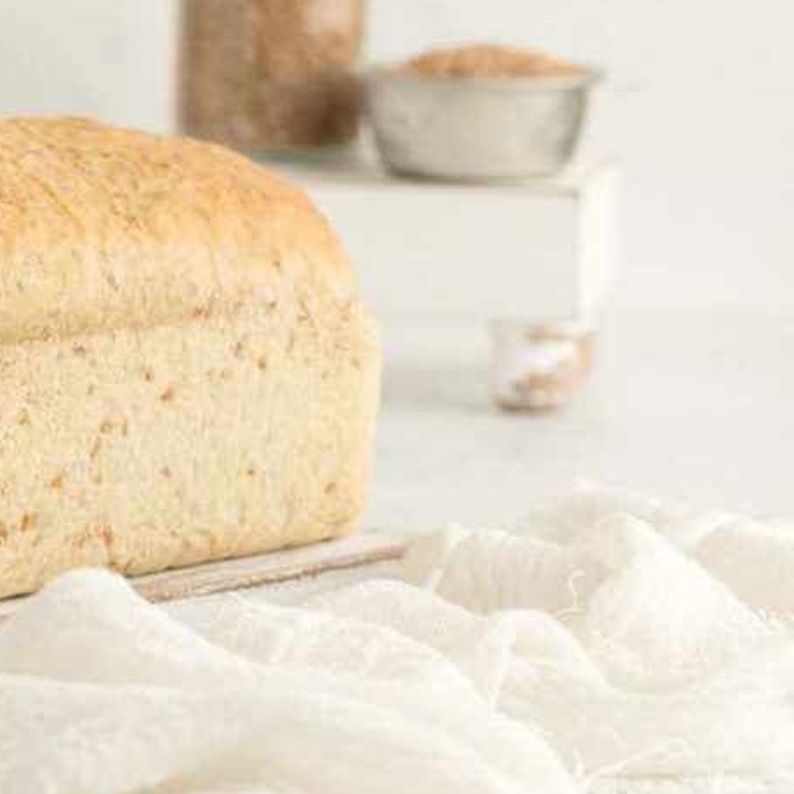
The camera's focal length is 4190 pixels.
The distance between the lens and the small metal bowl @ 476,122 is 1.30 m.
